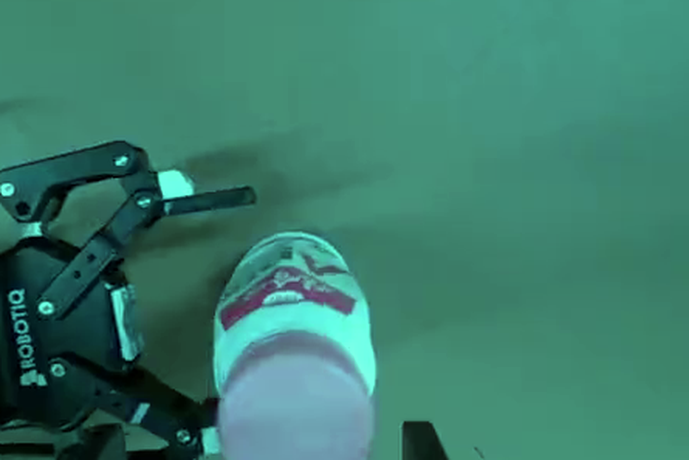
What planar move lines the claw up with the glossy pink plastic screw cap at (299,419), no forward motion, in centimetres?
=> right: 0.8 cm, up: 1.0 cm
